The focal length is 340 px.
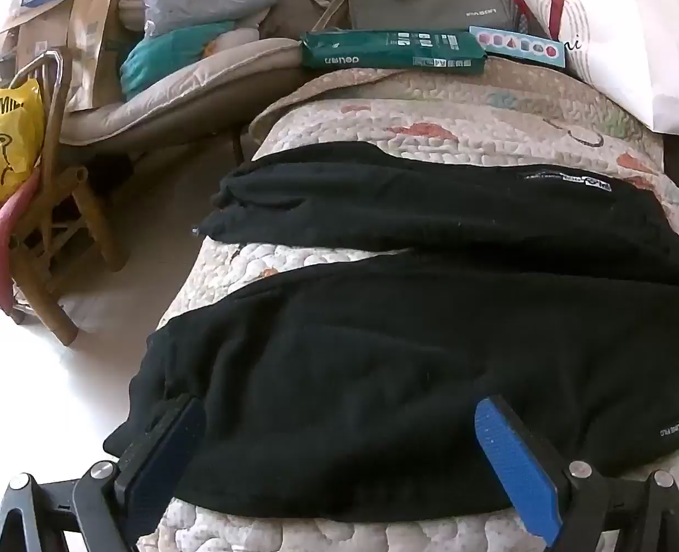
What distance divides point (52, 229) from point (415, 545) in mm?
851

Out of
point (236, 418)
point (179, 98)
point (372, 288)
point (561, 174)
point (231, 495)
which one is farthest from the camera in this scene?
point (179, 98)

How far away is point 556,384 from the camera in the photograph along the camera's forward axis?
158mm

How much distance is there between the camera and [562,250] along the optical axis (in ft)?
0.699

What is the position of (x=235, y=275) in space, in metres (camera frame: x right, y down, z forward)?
(-0.078, -0.001, 0.248)

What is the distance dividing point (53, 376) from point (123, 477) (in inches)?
30.68

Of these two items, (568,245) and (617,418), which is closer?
(617,418)

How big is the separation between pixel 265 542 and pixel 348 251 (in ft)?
0.633

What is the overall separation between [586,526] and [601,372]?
0.532 feet

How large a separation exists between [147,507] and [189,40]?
2.352ft

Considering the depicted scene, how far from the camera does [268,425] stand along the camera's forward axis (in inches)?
6.14

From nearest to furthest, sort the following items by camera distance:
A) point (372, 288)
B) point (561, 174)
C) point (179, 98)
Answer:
point (372, 288), point (561, 174), point (179, 98)

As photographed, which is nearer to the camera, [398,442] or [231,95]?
[398,442]

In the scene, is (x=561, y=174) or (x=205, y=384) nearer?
(x=205, y=384)

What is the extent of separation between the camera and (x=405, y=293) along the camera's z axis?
0.207 meters

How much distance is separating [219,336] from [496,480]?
17.0cm

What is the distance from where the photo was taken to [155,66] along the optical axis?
1.566ft

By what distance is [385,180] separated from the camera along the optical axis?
0.875 feet

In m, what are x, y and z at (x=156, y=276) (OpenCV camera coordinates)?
(-0.447, -0.006, 0.746)

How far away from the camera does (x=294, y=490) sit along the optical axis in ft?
0.419

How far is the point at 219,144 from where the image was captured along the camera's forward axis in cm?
130.4

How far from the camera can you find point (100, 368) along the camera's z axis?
56.1 cm

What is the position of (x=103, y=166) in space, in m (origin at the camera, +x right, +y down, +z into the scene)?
(-0.830, -0.402, 0.945)
